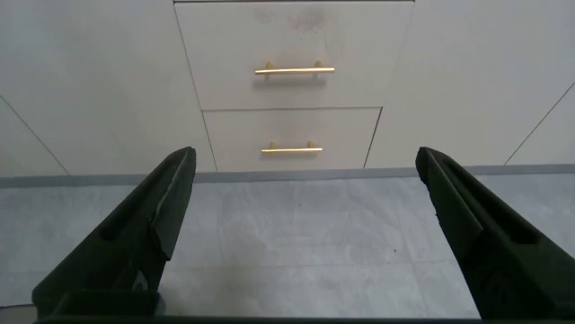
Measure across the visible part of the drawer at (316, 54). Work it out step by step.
True size ≈ 39.4 cm
Edge pixels: (188, 56), (398, 53)
Size in the image = √((398 - 188)² + (56 - 53)²) = 210 px
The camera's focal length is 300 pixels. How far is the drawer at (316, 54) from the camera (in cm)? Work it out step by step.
Depth = focal length × true size / size in the image = 300 × 39.4 / 210 = 56.3 cm
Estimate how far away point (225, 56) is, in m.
0.544
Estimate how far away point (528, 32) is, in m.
0.542
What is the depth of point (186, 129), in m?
0.680
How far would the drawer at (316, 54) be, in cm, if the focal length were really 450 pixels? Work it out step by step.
Depth = focal length × true size / size in the image = 450 × 39.4 / 210 = 84.4 cm
